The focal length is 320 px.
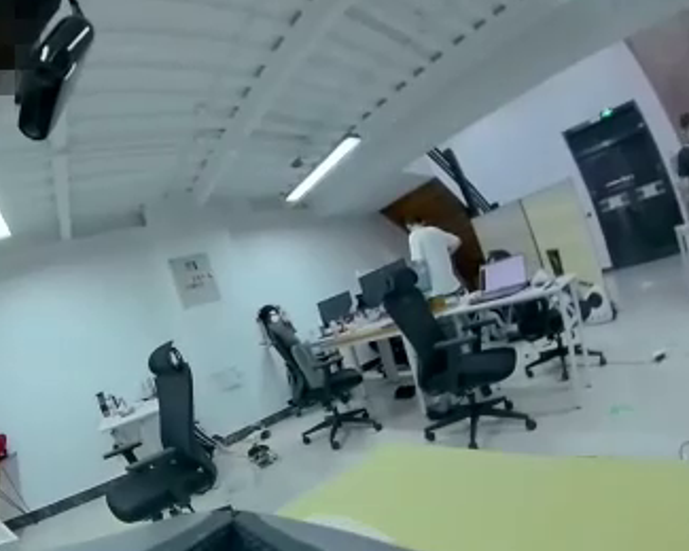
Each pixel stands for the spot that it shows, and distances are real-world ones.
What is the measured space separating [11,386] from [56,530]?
1.40 meters

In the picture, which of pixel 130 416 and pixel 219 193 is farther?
pixel 219 193

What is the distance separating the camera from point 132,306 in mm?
2734

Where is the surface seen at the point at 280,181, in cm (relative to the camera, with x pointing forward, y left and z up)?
(425.1, 77.8, 125.4)

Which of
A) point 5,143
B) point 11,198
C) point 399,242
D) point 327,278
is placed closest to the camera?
point 5,143

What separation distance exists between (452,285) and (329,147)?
6.801 ft

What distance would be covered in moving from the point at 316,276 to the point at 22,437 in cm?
396.4

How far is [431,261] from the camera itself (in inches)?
138.46

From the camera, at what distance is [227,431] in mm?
2853

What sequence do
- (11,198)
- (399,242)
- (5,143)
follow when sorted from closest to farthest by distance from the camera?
1. (5,143)
2. (11,198)
3. (399,242)

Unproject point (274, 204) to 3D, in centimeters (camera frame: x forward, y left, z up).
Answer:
(446.0, 91.9, 100.0)

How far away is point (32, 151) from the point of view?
1.64m

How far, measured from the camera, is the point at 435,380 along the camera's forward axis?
6.049ft

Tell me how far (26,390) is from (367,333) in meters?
3.12

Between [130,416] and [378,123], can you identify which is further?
[378,123]

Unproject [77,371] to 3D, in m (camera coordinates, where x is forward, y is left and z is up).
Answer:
(2.147, 2.413, -0.789)

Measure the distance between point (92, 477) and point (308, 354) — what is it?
2354 millimetres

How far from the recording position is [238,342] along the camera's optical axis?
3310 mm

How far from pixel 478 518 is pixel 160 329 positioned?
3.26 m

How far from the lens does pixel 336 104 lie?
3.17 metres

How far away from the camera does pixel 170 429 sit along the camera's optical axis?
1.36m

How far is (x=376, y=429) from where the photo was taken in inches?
91.42

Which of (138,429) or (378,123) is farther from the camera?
(378,123)
